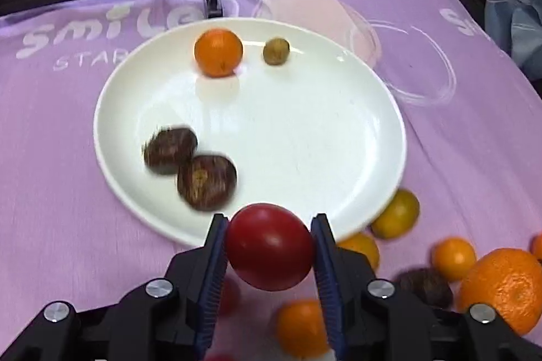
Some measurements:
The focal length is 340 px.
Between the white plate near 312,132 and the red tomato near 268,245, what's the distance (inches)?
about 8.0 in
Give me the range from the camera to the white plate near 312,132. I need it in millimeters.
about 297 mm
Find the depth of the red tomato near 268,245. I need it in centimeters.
about 10.1 cm
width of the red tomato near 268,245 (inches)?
about 1.2 in
